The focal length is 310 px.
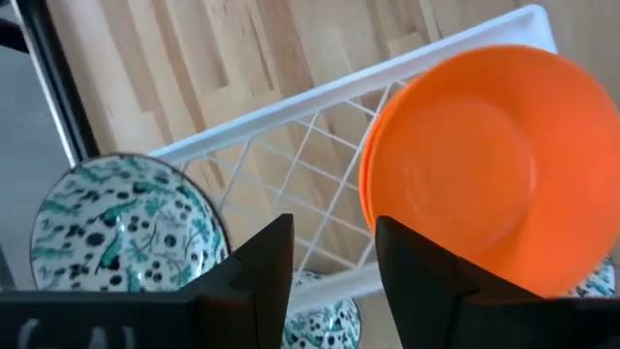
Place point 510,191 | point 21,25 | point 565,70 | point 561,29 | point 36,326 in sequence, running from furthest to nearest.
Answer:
point 21,25
point 561,29
point 510,191
point 565,70
point 36,326

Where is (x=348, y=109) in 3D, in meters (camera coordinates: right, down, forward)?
(0.040, -0.076, 0.349)

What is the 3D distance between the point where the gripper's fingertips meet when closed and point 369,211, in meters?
0.048

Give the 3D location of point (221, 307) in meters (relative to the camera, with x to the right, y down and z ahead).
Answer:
(-0.011, 0.016, 0.038)

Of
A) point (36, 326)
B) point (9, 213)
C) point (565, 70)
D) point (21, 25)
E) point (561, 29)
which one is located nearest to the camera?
point (36, 326)

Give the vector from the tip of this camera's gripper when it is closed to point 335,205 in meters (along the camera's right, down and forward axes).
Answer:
(0.016, 0.013, 0.251)

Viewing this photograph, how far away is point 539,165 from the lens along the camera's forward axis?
16.8 cm

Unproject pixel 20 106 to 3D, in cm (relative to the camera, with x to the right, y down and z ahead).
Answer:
(-121.2, -29.5, 129.0)

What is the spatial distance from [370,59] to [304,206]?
0.178 m

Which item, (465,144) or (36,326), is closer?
(36,326)

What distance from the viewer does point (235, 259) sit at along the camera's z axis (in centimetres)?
7.0

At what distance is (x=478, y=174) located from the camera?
177 mm

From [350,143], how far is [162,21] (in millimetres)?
259

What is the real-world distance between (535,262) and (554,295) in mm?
17

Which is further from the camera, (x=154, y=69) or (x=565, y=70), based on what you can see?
(x=154, y=69)

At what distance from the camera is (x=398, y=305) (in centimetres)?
8.6

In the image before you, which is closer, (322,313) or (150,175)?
(150,175)

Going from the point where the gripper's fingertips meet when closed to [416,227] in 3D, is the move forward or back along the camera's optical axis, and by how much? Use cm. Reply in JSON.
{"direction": "forward", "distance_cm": 6.6}

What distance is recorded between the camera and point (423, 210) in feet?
0.585

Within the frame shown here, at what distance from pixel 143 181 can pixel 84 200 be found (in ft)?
0.113

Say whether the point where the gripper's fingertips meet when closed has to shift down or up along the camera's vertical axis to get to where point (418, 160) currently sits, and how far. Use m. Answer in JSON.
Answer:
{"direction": "up", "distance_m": 0.028}

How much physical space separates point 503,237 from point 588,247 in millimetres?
37

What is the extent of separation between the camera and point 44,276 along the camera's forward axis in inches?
7.07

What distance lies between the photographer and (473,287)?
0.200 ft

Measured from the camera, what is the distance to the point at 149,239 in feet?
0.707

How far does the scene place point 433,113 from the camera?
17.0 centimetres

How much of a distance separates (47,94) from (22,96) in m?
1.295
